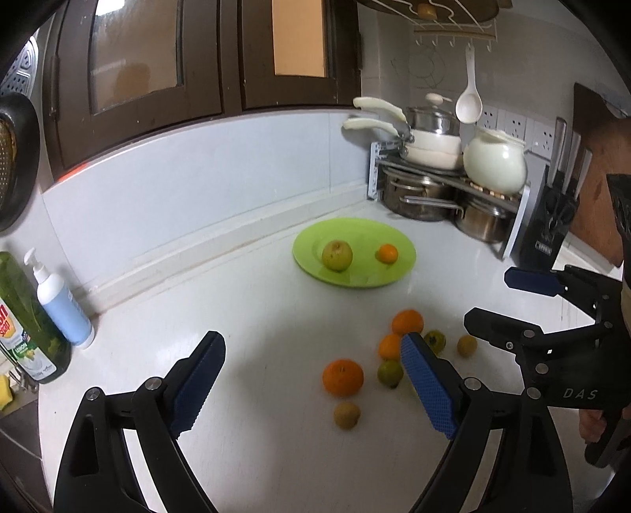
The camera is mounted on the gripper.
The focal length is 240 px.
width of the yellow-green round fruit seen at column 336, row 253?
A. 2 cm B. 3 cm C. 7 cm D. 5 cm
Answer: D
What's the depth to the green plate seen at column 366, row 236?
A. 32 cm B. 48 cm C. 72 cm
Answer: B
